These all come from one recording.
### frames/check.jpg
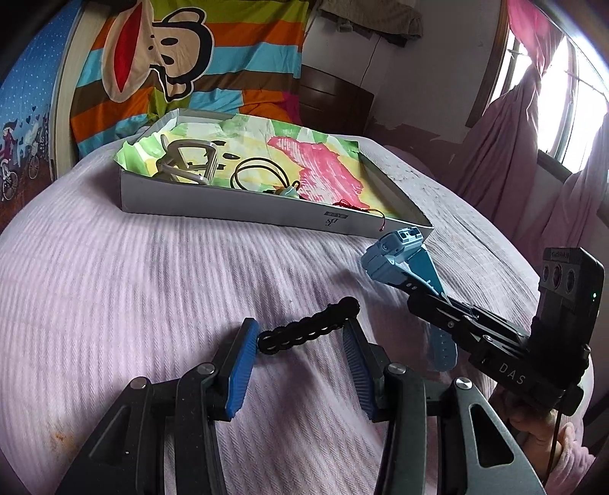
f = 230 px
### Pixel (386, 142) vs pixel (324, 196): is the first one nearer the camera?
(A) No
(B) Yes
(A) No

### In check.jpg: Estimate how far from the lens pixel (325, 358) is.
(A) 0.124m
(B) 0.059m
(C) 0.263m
(A) 0.124m

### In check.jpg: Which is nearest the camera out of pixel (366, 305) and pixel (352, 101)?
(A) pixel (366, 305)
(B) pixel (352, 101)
(A) pixel (366, 305)

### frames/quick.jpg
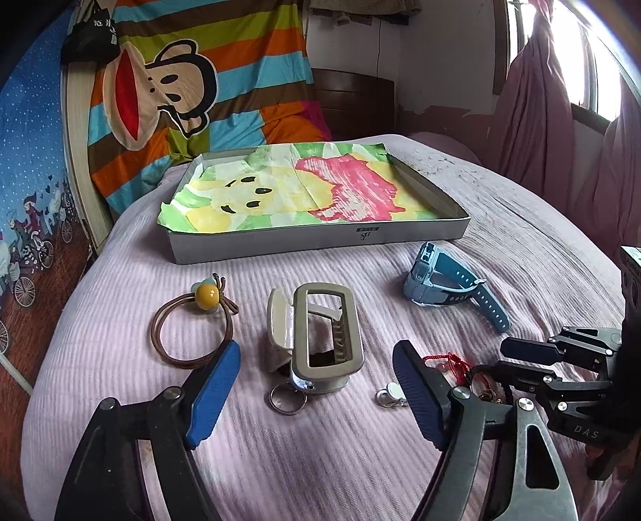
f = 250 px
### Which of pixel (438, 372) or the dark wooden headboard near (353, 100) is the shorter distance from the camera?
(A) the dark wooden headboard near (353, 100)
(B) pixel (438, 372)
(B) pixel (438, 372)

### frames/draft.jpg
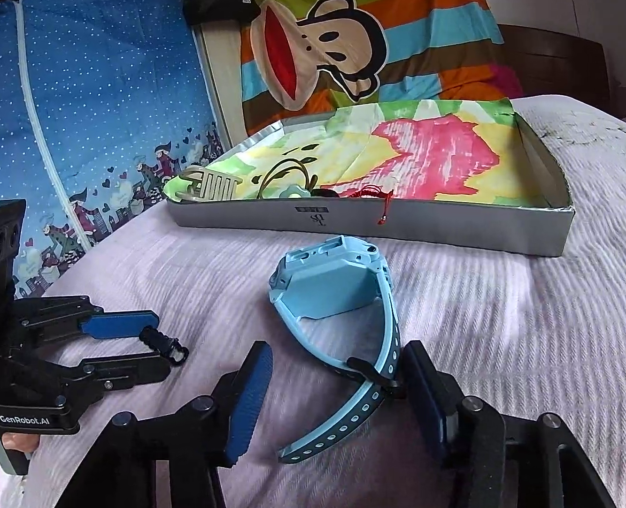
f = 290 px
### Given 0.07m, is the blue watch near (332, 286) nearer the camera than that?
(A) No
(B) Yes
(A) No

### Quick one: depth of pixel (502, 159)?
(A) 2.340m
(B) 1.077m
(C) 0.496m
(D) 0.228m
(D) 0.228m

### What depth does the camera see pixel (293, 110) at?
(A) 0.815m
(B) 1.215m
(B) 1.215m

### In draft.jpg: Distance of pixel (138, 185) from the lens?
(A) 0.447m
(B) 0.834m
(B) 0.834m

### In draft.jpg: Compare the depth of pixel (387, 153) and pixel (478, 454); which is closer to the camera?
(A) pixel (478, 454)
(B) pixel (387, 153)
(A) pixel (478, 454)

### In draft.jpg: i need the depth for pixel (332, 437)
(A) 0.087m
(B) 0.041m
(A) 0.087m

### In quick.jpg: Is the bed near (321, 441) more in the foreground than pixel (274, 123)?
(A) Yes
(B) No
(A) Yes

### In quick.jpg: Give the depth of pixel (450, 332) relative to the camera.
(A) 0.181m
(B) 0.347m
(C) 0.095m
(A) 0.181m

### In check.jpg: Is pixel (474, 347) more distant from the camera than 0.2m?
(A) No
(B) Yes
(A) No

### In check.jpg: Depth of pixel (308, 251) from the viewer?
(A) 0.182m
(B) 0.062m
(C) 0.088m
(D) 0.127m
(A) 0.182m

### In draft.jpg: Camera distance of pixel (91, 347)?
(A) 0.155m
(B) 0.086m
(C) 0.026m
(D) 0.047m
(A) 0.155m

